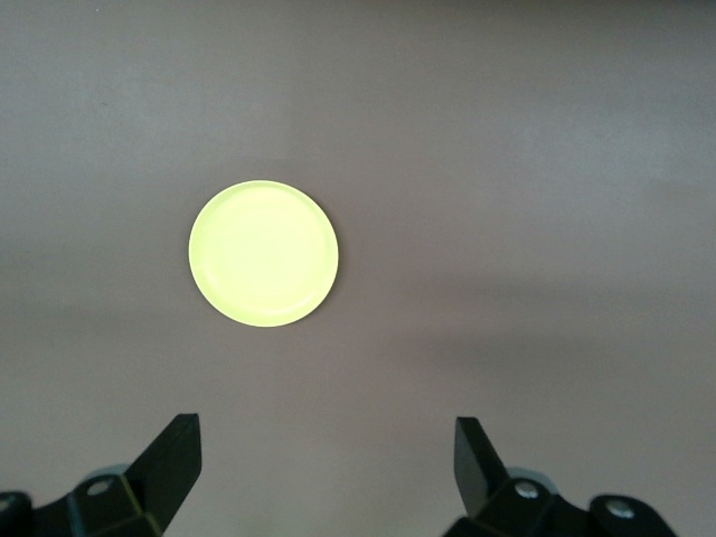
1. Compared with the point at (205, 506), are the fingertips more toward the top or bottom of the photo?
top
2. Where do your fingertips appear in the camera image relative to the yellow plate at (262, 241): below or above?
below
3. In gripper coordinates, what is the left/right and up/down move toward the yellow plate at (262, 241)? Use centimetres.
left: 11.0cm, then up: 5.1cm
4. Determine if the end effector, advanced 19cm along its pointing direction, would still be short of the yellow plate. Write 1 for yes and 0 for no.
1
